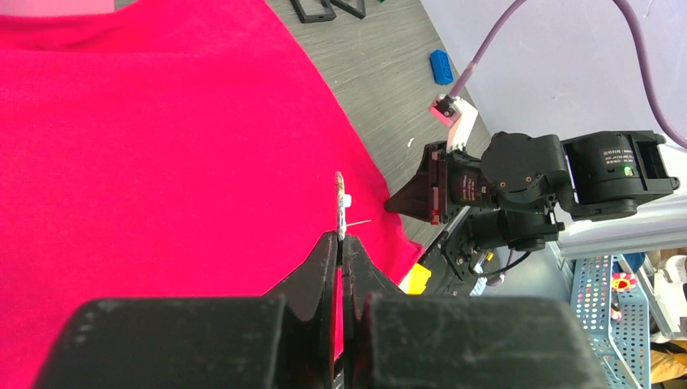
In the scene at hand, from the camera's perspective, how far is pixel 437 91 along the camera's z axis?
27.54 inches

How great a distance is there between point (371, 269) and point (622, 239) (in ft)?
2.99

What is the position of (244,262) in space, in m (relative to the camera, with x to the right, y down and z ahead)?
(-0.101, 0.068, 0.357)

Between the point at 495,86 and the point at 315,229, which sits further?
the point at 495,86

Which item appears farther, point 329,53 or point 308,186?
point 329,53

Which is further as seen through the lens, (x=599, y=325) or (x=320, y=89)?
(x=599, y=325)

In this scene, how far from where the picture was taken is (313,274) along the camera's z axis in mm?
95

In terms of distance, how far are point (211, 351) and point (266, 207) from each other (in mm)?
367

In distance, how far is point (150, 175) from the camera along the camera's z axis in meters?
0.32

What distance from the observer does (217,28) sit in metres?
0.41

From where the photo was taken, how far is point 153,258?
30.7 centimetres

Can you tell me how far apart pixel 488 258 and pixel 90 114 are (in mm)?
622

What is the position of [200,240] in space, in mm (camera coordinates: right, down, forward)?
(-138, 43, 336)

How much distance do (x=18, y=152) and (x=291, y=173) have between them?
0.24 m

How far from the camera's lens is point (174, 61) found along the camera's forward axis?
1.175 ft

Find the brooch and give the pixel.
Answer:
[340,204]

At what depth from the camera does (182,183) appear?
33.9 centimetres

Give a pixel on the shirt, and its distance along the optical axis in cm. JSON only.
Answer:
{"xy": [162, 162], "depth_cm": 33.1}

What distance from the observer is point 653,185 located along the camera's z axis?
12.20 inches
